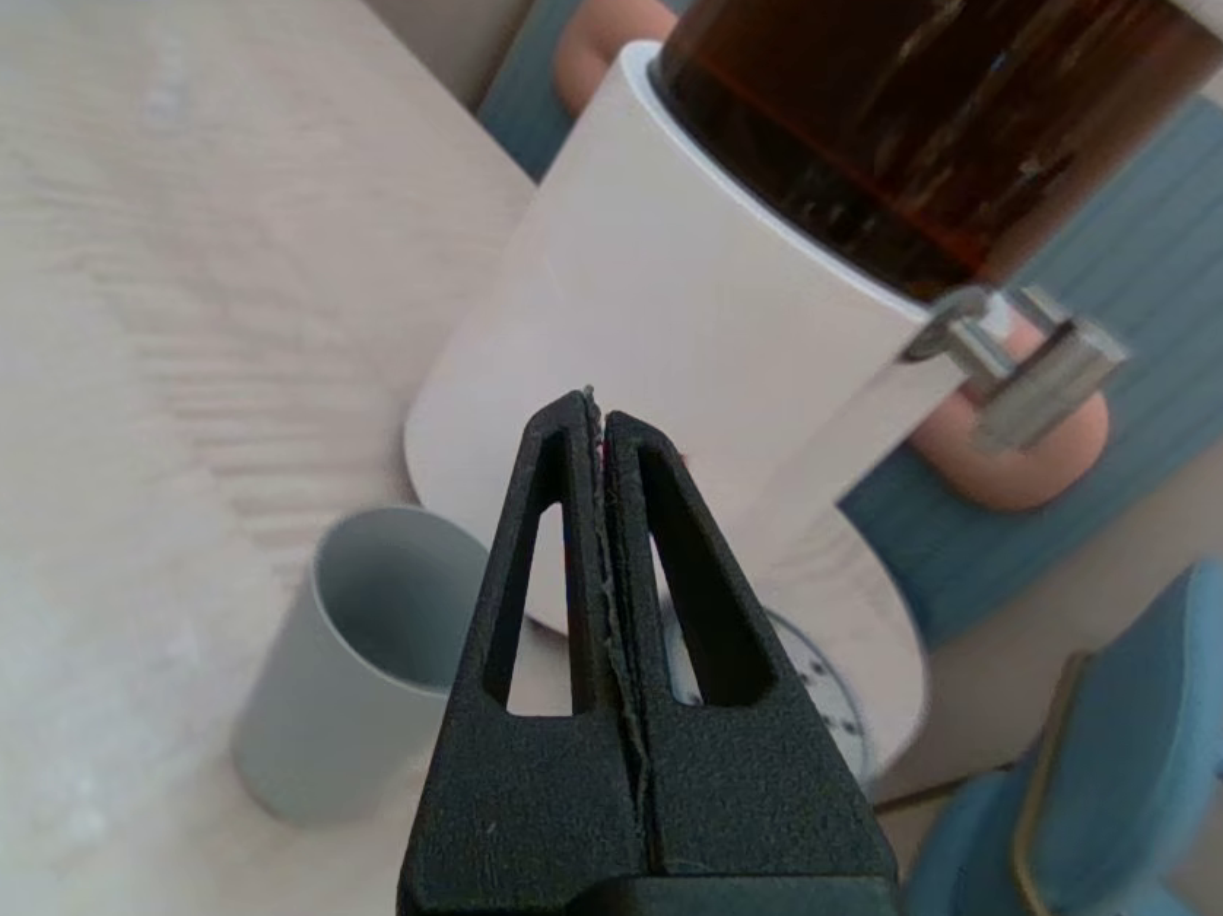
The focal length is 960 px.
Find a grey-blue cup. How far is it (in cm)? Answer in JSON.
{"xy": [342, 716], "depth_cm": 32.2}
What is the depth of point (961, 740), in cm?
152.5
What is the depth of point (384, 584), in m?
0.37
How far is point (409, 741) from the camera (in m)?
0.33
